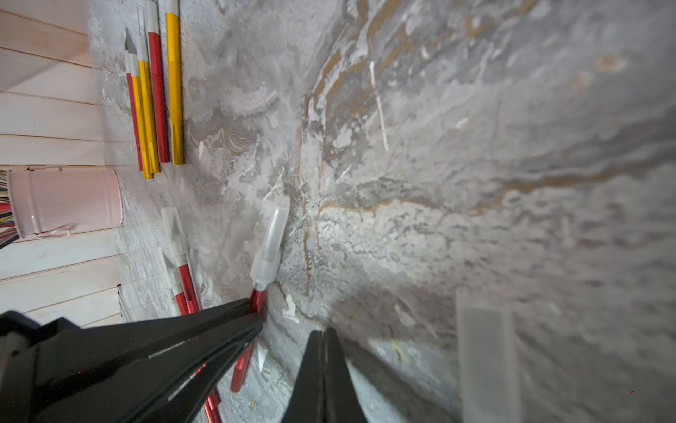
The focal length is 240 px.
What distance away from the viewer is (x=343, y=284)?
0.094 m

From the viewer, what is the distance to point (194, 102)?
16.5 centimetres

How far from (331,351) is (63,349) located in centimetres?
9.5

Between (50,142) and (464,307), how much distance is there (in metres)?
0.704

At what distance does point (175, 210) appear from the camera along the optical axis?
22.1 cm

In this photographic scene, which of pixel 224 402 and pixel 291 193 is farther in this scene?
pixel 224 402

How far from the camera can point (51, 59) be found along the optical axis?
0.430 meters

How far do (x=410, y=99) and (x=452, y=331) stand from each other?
2.52 inches

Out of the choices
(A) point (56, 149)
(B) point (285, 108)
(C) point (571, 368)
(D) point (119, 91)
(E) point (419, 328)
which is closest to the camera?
(C) point (571, 368)

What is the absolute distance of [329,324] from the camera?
0.336ft

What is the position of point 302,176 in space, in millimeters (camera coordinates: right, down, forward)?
(-9, -13, 102)

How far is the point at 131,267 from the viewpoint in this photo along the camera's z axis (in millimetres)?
421

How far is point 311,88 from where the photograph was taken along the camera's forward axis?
0.305 ft

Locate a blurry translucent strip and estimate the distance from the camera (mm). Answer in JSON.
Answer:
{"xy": [486, 359], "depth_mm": 64}

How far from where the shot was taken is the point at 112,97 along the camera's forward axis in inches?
13.68

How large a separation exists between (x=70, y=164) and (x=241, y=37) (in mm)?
597

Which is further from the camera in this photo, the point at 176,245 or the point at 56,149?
the point at 56,149

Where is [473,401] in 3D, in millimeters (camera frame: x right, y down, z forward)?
(42, 51, 67)
